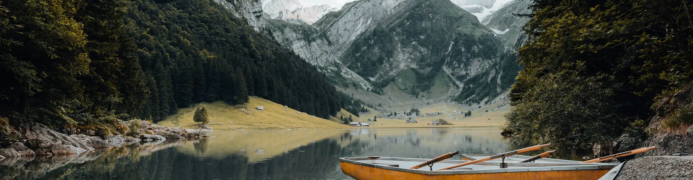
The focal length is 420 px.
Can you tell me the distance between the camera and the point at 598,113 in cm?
2262

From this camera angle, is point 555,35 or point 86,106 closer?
point 555,35

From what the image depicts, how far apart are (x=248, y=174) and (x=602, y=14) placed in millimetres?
22114

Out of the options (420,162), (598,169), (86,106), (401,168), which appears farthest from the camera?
(86,106)

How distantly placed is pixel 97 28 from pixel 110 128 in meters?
16.5

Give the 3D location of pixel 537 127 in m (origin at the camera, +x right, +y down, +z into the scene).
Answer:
(11.82, 2.34, 25.99)

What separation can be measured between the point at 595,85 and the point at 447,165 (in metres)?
10.6

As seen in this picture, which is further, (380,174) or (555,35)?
(555,35)

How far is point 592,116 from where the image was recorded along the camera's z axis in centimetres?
2306

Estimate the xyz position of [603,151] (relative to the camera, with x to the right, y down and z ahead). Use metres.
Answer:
(15.28, 3.64, 24.83)

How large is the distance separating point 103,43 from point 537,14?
3593cm

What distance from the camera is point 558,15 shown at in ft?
109

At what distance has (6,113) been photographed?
96.7ft

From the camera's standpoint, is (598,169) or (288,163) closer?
(598,169)

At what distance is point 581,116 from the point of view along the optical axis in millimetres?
23236

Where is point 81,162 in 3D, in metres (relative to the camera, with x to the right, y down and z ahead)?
(-16.43, 4.52, 26.44)

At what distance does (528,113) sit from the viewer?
27.9m

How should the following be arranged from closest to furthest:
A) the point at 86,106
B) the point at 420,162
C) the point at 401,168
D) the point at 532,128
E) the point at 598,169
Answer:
1. the point at 598,169
2. the point at 401,168
3. the point at 420,162
4. the point at 532,128
5. the point at 86,106

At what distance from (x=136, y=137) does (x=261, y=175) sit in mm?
36494

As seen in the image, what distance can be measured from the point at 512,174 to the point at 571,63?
1623 centimetres

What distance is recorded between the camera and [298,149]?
134 ft

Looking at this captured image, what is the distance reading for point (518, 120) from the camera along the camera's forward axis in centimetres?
3672

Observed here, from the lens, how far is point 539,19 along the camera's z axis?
36725mm
